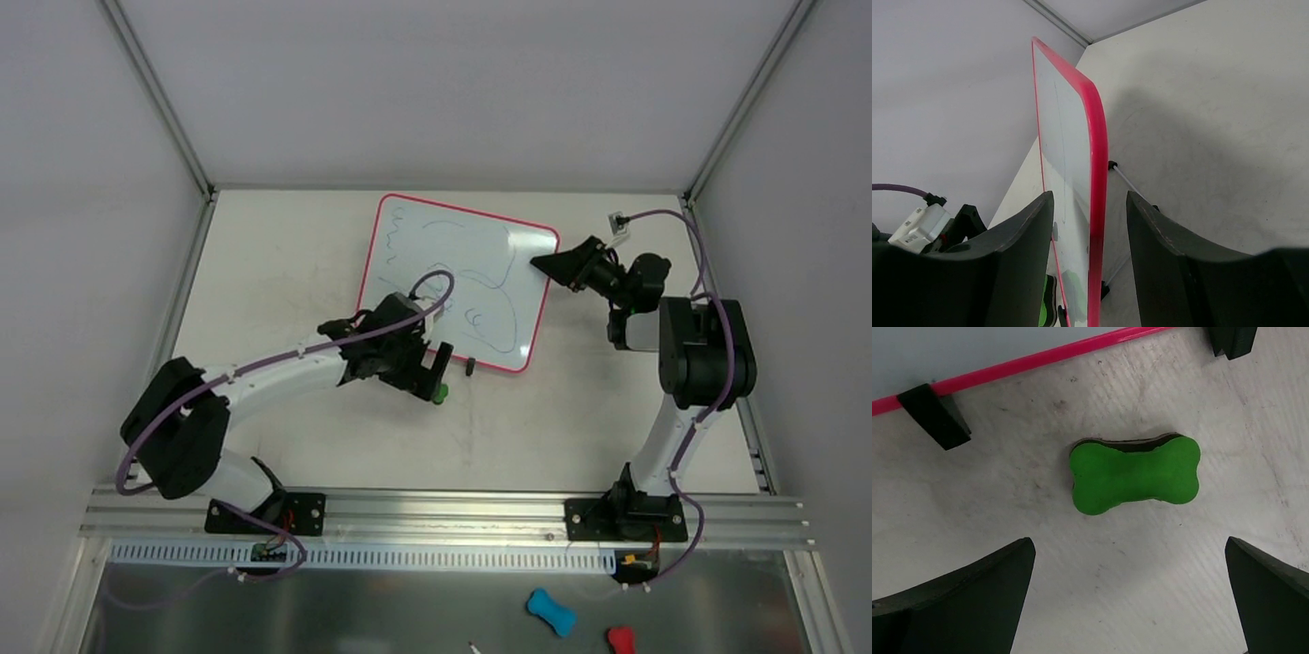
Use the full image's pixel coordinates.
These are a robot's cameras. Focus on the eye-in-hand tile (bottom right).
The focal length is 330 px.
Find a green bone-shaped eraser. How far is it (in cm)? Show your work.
Pixel: (1135, 473)
Opposite edges: (1073, 478), (1195, 469)
Span in pixels = √((1195 - 1073)² + (478 - 469)²) = 122 px
Physical span ≈ 6.9 cm
Distance = focal length · physical span / span in pixels = 330 · 6.9 / 122 = 18.7 cm
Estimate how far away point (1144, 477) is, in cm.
18.0
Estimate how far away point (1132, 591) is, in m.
0.23
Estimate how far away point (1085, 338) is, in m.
0.14
